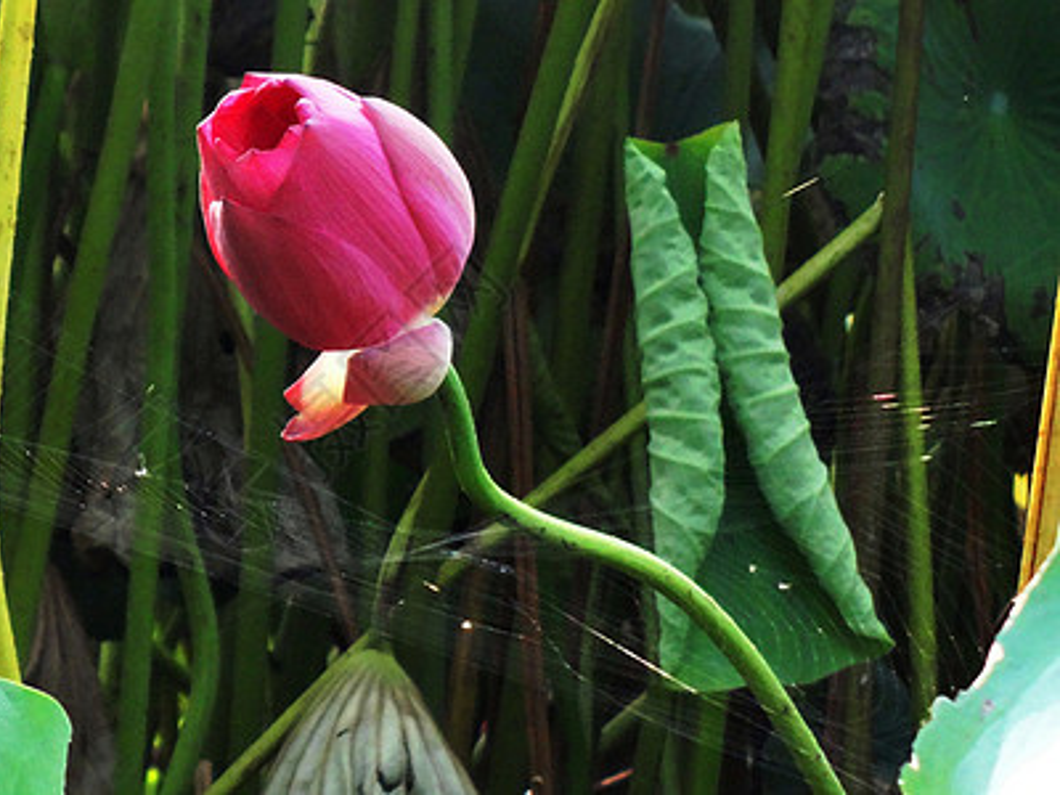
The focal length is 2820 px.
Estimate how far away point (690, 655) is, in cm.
131.8
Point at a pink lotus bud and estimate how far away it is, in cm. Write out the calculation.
Location: (337, 234)
Endpoints: (274, 75), (404, 401)
Size in the image = sqrt((404 - 274)**2 + (401 - 75)**2) = 351 px
Real size ~ 10.9 cm
Depth = focal length * real size / size in the image = 2820 * 10.9 / 351 = 87.6 cm
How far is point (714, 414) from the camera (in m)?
1.30
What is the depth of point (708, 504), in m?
1.30
